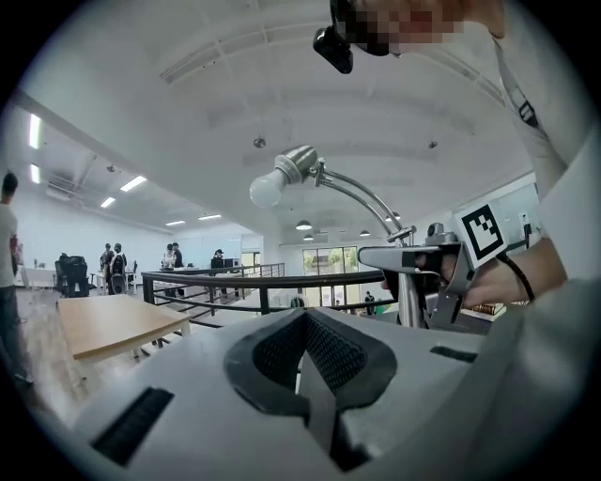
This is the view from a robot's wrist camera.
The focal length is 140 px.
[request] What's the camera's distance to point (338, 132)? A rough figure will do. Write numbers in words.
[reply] two hundred sixty-four centimetres
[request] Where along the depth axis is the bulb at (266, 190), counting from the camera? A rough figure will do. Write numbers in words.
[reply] twenty centimetres
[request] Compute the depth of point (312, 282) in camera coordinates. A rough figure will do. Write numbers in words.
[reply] ninety-eight centimetres
